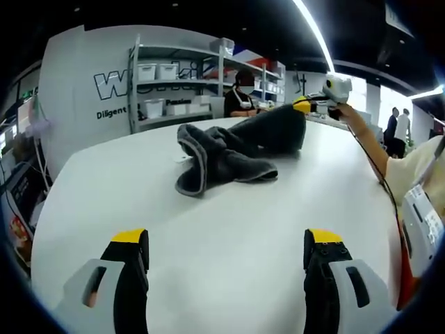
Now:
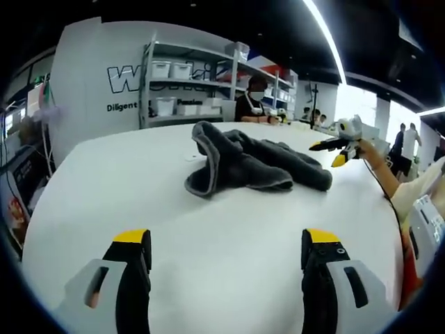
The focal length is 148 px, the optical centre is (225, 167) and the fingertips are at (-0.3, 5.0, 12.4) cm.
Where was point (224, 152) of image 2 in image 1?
[210, 150]
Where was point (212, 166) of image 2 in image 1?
[202, 165]
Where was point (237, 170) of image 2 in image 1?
[224, 166]
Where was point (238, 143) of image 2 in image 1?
[221, 140]
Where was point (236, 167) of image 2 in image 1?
[222, 163]
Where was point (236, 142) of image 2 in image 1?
[219, 139]
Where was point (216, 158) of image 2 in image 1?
[204, 158]
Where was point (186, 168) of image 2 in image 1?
[176, 170]
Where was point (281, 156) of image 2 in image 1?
[265, 148]
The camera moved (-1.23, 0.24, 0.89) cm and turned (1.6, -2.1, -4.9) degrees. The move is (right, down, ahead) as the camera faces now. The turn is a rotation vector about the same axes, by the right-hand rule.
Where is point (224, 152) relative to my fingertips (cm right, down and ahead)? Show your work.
Same point in image 1: (210, 150)
Lens distortion: small
Without the rotation = (210, 150) rotated by (-1.6, 2.1, 4.9) degrees = (217, 153)
Shift in x = 217 − 224 = -7 px, too small to triangulate
Depth ≈ 26.8 cm
Right of the camera = (x − centre x) × depth / focal length = (224 − 225) × 26.8 / 148 = -0.2 cm
Down from the camera = (y − centre y) × depth / focal length = (152 − 167) × 26.8 / 148 = -2.7 cm
Offset = (right, down, depth) − fingertips = (-0.2, -2.7, 26.8) − (-0.3, 5.0, 12.4) = (0.1, -7.7, 14.4) cm
Is that point where the fingertips would close? no
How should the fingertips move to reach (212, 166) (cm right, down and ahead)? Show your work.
Same point in image 1: (202, 165)
Lens distortion: small
Without the rotation = (202, 165) rotated by (-1.6, 2.1, 4.9) degrees = (208, 167)
Shift in x = 208 − 212 = -4 px, too small to triangulate
Depth ≈ 22.3 cm
Right of the camera = (x − centre x) × depth / focal length = (212 − 225) × 22.3 / 148 = -2.0 cm
Down from the camera = (y − centre y) × depth / focal length = (166 − 167) × 22.3 / 148 = -0.2 cm
Offset = (right, down, depth) − fingertips = (-2.0, -0.2, 22.3) − (-0.3, 5.0, 12.4) = (-1.7, -5.2, 9.9) cm
Is that point where the fingertips would close? no
